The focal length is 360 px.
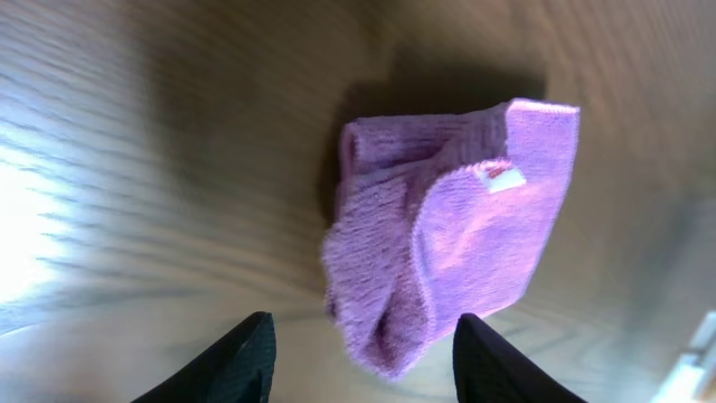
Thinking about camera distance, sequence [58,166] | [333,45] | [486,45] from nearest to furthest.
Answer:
[58,166], [333,45], [486,45]

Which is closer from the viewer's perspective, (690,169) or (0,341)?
(0,341)

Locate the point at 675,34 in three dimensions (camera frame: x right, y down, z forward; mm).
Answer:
(253, -135, 290)

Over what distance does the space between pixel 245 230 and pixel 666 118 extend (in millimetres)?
391

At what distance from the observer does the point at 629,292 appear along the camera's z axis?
0.460 metres

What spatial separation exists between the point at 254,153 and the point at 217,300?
0.070 metres

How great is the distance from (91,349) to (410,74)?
18.2 centimetres

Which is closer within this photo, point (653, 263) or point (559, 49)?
point (559, 49)

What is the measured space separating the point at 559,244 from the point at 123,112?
1.073 feet

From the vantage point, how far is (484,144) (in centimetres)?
13.2

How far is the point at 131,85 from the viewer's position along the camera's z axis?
12.1 centimetres

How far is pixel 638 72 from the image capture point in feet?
0.925

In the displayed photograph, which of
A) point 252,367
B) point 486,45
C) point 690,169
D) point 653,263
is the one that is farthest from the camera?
point 653,263

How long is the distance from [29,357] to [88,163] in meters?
0.078

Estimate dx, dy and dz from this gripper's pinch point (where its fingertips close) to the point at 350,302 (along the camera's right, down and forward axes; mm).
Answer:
(-3, 10, 64)

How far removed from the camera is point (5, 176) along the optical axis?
0.369ft

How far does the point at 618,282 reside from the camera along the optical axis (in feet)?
1.395

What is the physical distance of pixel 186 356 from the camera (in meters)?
0.168

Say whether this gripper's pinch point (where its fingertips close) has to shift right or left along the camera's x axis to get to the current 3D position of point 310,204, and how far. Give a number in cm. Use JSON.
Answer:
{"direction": "left", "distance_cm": 2.3}

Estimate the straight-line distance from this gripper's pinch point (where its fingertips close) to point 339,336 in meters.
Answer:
0.129

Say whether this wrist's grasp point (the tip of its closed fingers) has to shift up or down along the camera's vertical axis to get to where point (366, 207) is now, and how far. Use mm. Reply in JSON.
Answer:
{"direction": "up", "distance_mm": 32}

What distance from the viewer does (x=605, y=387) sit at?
567 mm

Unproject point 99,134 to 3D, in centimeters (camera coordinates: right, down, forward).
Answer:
(-8.8, -2.3, 12.1)

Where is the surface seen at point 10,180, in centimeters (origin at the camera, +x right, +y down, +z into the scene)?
(-11.1, -0.7, 11.4)

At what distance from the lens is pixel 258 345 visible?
0.282ft

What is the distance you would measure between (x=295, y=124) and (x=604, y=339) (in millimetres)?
524
